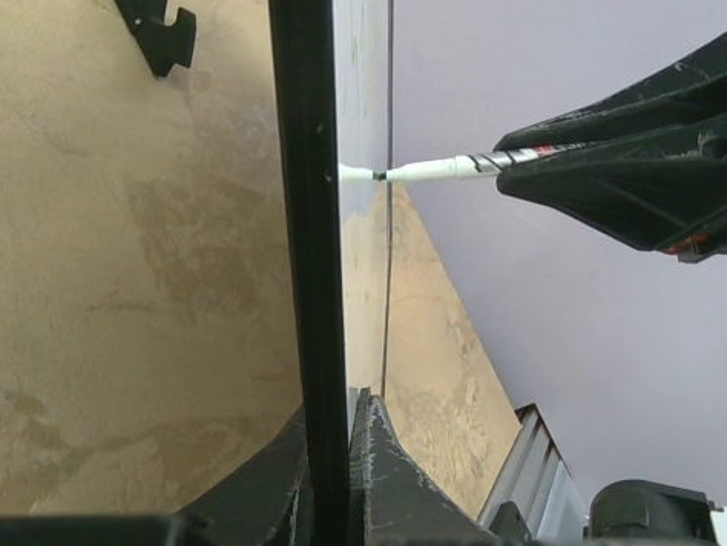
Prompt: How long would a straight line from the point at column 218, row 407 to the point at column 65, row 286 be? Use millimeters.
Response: Approximately 89 mm

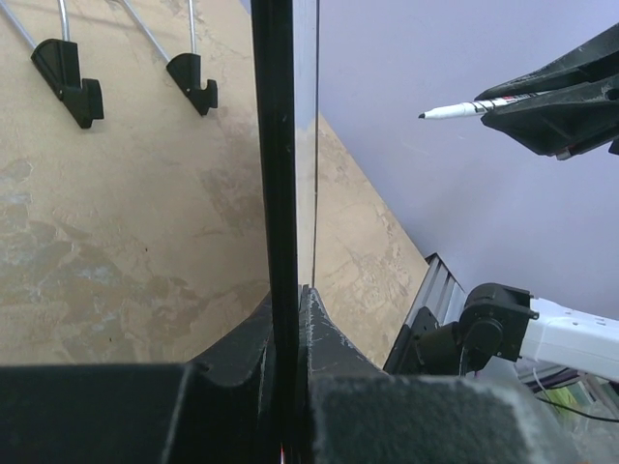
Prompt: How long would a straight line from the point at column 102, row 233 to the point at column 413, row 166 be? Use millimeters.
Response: Approximately 568 mm

